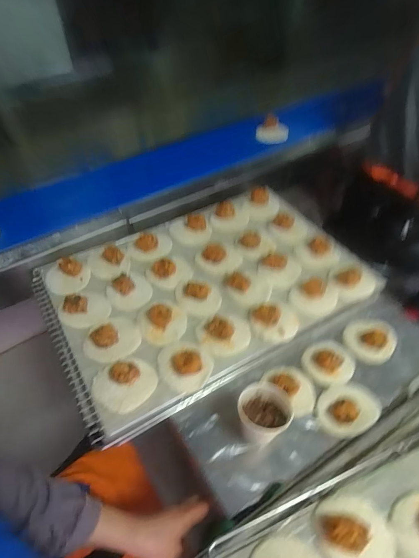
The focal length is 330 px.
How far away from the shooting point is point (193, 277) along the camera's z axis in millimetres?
700

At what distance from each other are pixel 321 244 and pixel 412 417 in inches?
14.54

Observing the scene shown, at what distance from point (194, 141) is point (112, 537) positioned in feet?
3.303

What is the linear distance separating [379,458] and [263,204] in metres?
0.596

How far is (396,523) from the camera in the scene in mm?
397

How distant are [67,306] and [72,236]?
0.232 metres

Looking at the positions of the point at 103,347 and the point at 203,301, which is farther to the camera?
the point at 203,301

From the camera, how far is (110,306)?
628 mm

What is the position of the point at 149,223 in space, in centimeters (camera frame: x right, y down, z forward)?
(-14.8, -13.2, 81.8)

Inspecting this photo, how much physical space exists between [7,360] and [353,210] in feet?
4.771

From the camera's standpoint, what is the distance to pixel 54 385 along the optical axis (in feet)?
4.368

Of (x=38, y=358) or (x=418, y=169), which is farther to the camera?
(x=38, y=358)

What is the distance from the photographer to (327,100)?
1.346 metres

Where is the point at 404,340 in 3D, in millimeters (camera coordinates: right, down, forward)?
(369, 120, 650)

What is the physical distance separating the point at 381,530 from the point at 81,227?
2.508 ft

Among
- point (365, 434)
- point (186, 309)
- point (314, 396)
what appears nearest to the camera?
point (365, 434)

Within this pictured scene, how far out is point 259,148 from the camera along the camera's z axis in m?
1.067

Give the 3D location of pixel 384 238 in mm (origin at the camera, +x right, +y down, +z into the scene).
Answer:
(464, -104, 935)

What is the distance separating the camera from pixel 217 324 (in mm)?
578

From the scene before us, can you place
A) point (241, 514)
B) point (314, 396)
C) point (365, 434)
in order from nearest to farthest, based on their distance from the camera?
point (241, 514)
point (365, 434)
point (314, 396)

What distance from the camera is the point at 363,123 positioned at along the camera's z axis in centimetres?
108.2

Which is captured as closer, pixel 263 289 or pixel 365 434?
pixel 365 434

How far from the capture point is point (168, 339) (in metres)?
0.598
